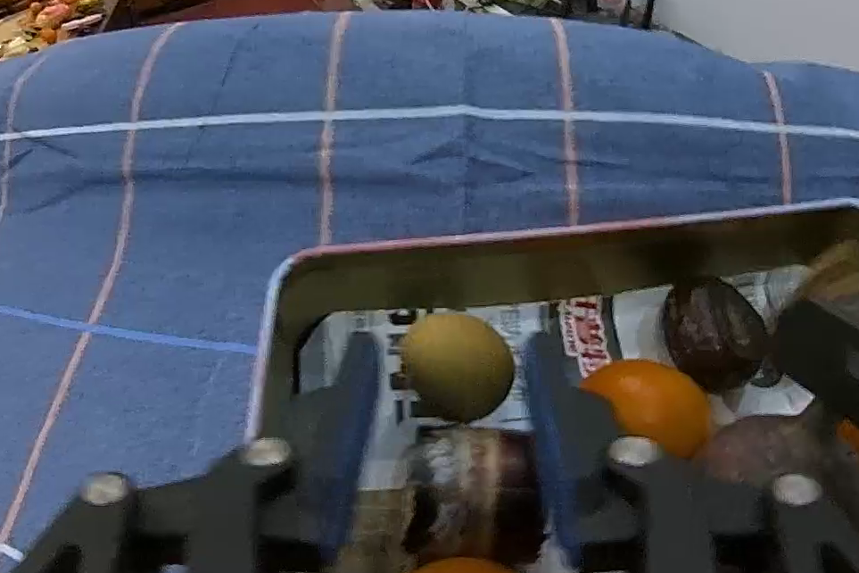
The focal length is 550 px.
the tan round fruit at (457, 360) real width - 0.8 inches
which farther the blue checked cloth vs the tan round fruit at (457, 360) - The blue checked cloth
